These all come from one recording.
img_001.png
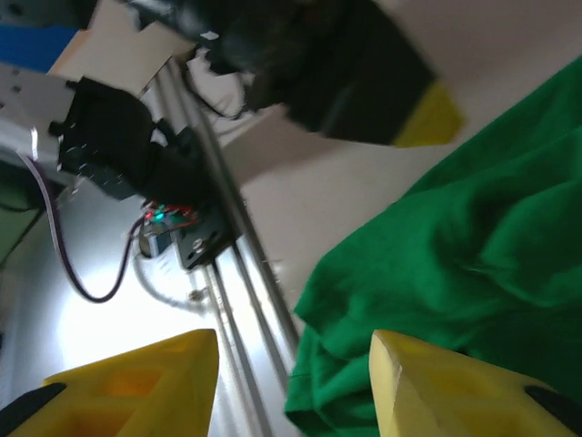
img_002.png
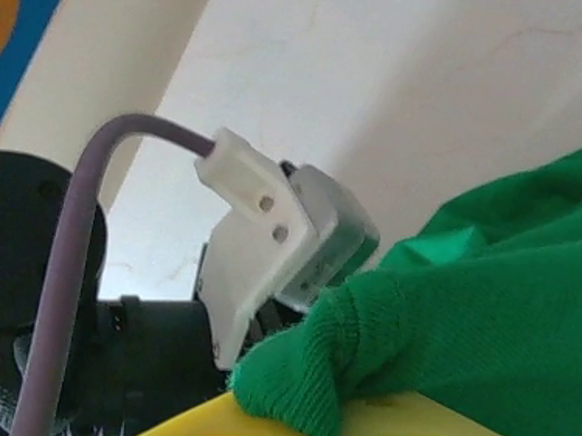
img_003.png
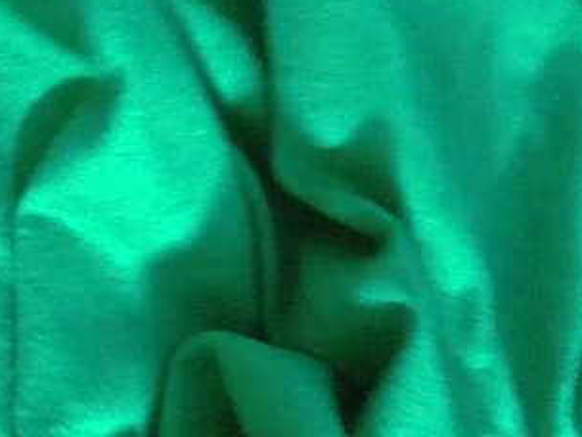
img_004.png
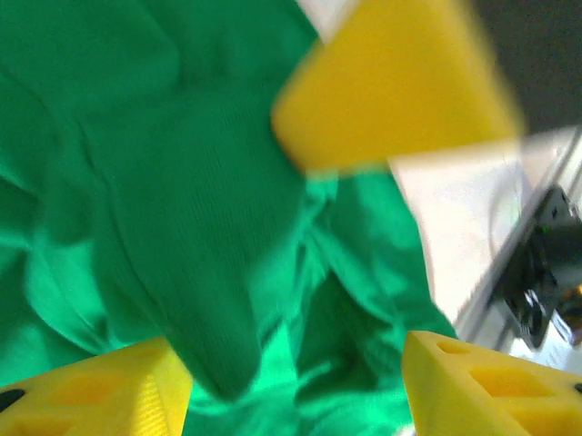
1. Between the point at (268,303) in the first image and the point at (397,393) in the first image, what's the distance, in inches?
The Euclidean distance from the point at (268,303) in the first image to the point at (397,393) in the first image measures 9.3 in.
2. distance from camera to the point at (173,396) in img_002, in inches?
The point at (173,396) in img_002 is at a depth of 9.1 in.
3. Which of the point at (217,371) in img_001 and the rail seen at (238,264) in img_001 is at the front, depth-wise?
Between the point at (217,371) in img_001 and the rail seen at (238,264) in img_001, the one closer to the camera is the point at (217,371) in img_001.
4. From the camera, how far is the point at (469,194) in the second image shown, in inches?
The camera is separated from the point at (469,194) in the second image shown by 16.0 in.
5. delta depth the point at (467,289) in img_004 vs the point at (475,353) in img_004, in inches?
Relative to the camera, the point at (467,289) in img_004 is deeper than the point at (475,353) in img_004 by 9.0 in.
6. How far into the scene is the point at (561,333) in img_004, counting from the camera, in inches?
The point at (561,333) in img_004 is at a depth of 14.3 in.
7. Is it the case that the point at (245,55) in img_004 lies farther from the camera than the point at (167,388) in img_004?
Yep.
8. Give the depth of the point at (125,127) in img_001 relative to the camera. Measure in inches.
Seen from the camera, the point at (125,127) in img_001 lies at a depth of 12.4 in.
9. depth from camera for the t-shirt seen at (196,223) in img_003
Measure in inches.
From where the picture was taken, the t-shirt seen at (196,223) in img_003 is about 5.8 in away.
